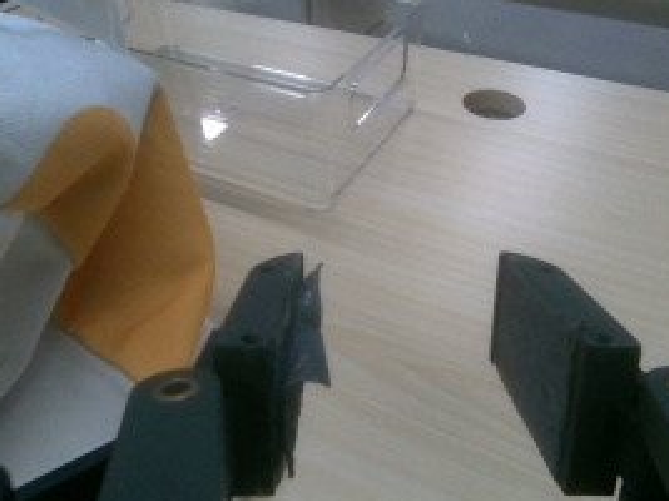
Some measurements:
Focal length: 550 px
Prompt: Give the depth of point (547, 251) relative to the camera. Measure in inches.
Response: 12.2

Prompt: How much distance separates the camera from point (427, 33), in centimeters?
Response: 215.5

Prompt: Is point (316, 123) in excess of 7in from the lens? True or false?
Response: true

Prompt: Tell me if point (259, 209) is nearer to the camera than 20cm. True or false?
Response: false

